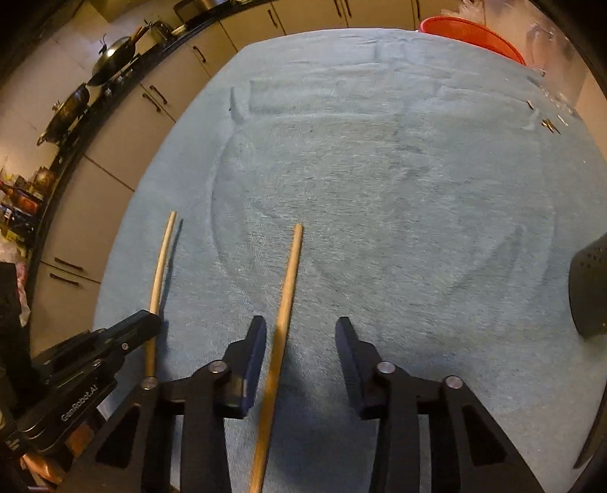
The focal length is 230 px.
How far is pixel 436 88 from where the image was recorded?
0.16 metres

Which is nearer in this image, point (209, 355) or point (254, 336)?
point (254, 336)

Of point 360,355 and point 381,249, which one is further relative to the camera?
point 381,249

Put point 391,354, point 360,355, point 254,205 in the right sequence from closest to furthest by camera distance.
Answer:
point 360,355 < point 391,354 < point 254,205

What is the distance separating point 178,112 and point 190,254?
1.06m

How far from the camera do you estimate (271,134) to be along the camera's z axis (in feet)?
0.64

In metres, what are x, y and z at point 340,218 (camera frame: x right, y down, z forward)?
(0.028, -0.029, 0.149)

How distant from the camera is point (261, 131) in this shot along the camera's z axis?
200mm

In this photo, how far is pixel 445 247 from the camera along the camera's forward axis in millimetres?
124

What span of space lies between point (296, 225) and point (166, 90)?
110.1cm

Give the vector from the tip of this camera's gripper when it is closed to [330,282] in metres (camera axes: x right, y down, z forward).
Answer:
(0.018, -0.025, 0.010)

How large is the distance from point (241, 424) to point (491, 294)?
18.1cm

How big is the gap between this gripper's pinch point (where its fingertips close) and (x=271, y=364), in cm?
3.0

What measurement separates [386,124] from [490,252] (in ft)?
0.43

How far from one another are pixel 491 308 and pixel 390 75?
0.835ft

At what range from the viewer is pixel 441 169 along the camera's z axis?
0.14 meters

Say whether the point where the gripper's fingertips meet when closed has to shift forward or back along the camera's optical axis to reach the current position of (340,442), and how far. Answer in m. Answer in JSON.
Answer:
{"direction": "back", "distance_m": 0.023}

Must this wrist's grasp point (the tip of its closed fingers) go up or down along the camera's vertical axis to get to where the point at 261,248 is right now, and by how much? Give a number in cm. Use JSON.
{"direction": "up", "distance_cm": 4.6}

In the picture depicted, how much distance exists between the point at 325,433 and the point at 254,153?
22.3cm

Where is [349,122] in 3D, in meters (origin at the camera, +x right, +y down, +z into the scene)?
(0.045, -0.123, 0.174)

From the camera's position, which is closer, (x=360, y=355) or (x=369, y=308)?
(x=360, y=355)

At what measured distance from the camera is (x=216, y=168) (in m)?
0.20

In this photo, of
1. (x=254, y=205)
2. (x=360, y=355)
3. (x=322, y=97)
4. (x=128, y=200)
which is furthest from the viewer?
(x=128, y=200)

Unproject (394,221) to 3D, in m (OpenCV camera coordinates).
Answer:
(0.061, -0.026, 0.138)

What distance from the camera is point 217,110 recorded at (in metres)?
0.24

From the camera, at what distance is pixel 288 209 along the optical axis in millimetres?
162

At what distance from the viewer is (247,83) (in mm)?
248
